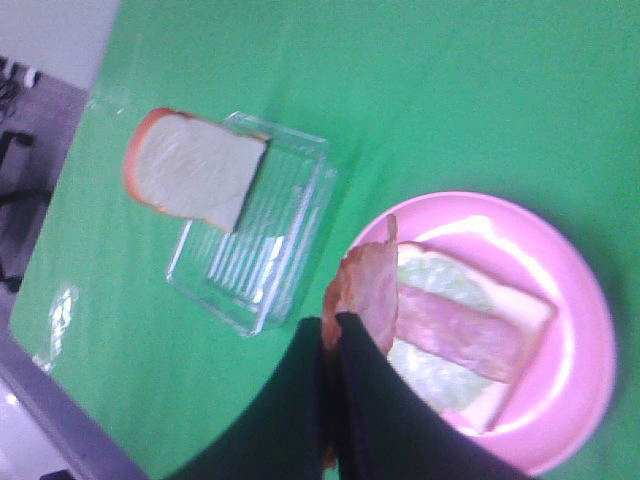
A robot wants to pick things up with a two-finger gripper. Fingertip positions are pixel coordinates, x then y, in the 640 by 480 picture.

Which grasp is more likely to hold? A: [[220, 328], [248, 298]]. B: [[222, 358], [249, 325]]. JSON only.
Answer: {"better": "A", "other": "finger_hits_object"}

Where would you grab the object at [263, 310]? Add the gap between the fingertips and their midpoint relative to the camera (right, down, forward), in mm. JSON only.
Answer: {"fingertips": [[206, 314], [227, 290]], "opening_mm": 37, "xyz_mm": [-108, 85, 528]}

